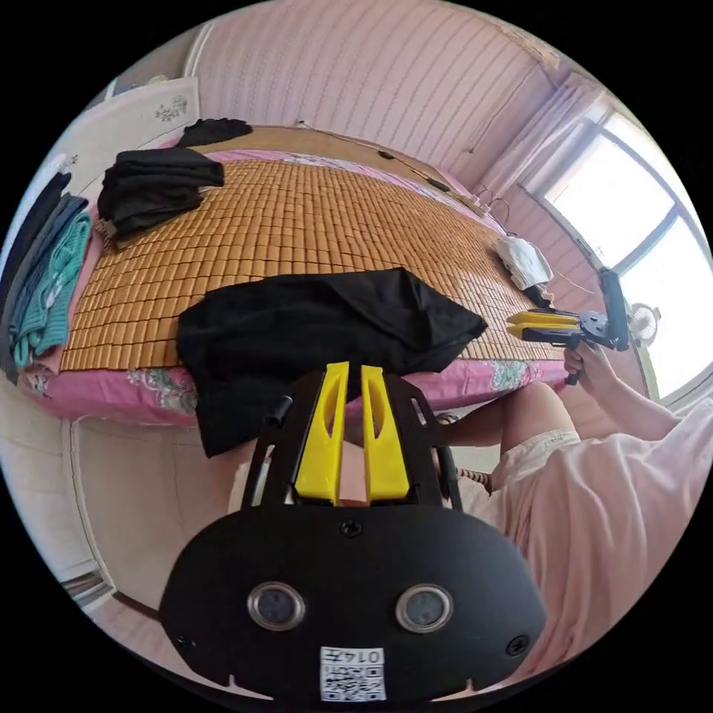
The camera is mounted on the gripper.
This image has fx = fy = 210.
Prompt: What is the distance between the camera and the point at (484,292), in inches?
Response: 22.9

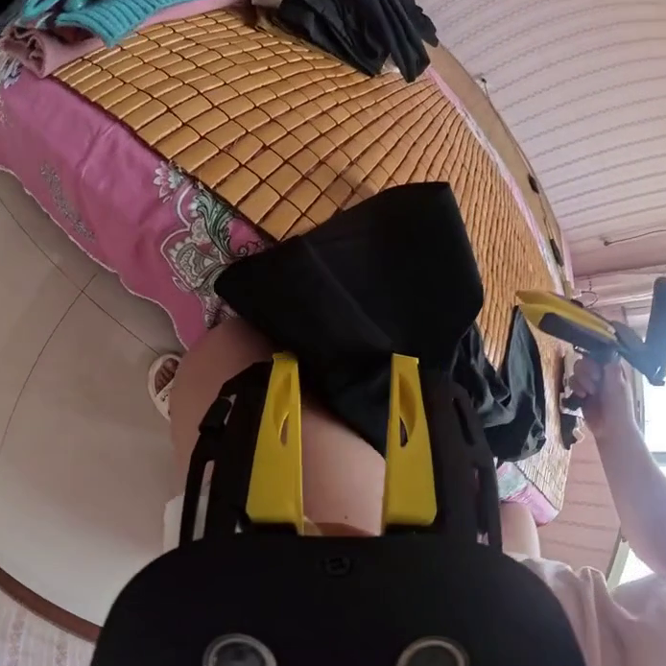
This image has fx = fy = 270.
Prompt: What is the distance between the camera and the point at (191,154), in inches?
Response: 7.8

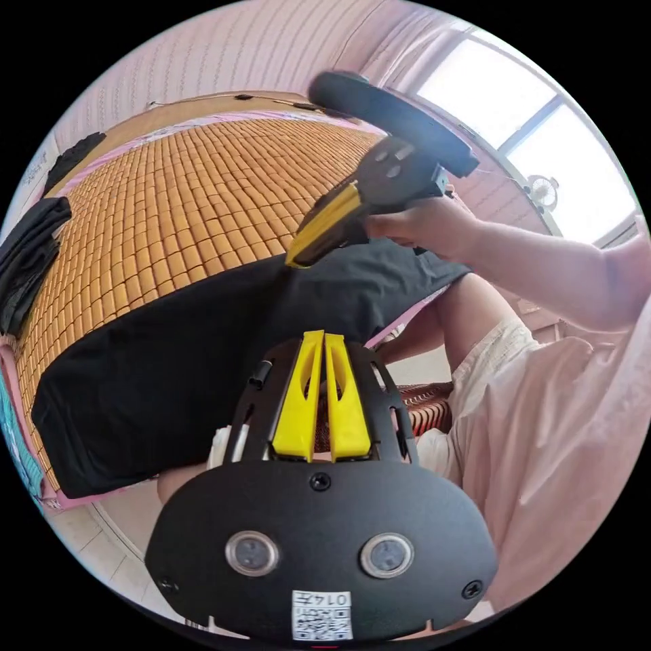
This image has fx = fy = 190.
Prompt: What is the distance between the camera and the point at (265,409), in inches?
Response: 2.8

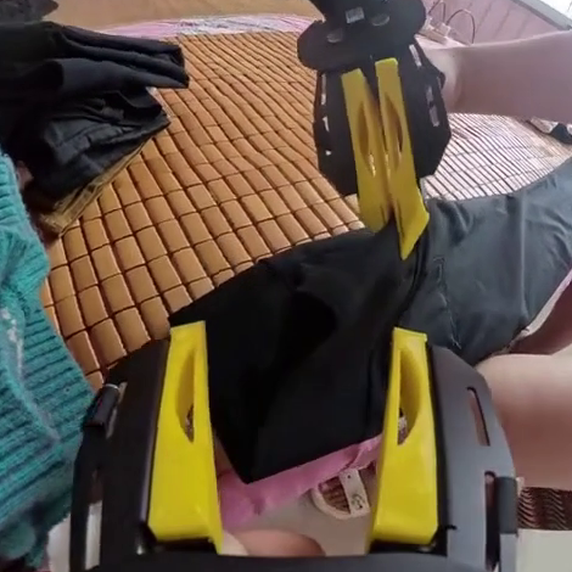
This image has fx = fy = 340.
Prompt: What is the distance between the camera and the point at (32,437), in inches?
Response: 4.7

